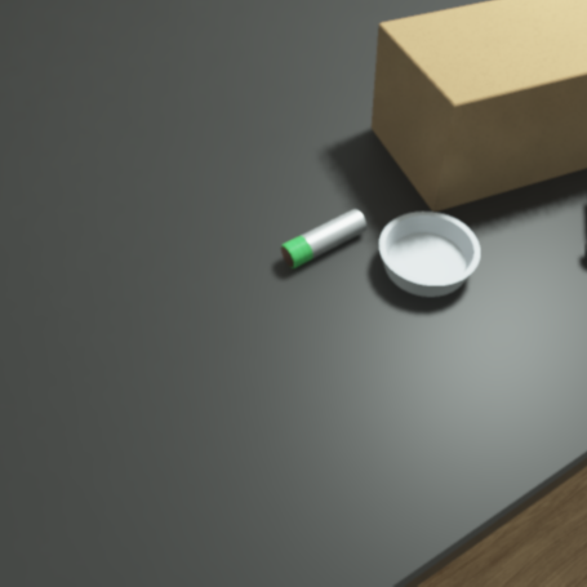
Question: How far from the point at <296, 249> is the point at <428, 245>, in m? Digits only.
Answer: 0.077

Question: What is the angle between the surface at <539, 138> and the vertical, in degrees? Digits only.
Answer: 0

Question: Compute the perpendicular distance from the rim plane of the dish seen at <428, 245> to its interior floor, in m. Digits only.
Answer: 0.011

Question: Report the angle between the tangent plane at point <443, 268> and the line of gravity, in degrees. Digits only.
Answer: 90

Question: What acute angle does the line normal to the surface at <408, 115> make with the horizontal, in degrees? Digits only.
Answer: 0

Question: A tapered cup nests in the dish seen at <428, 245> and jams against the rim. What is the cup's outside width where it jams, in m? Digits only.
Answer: 0.048

